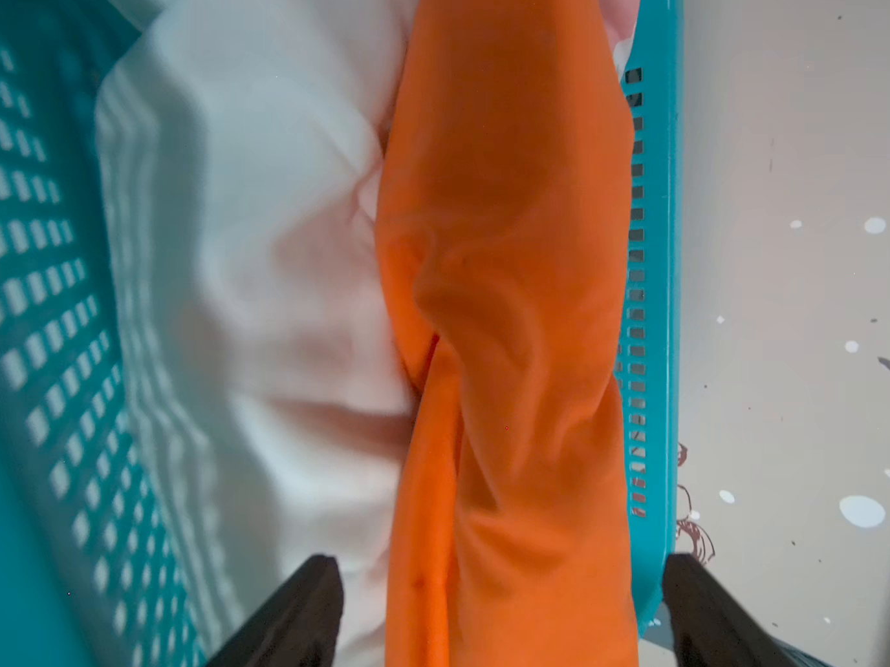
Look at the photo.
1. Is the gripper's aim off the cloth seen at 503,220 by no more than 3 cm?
no
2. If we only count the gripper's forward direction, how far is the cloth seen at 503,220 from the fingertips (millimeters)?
65
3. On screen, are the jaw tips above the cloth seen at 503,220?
no
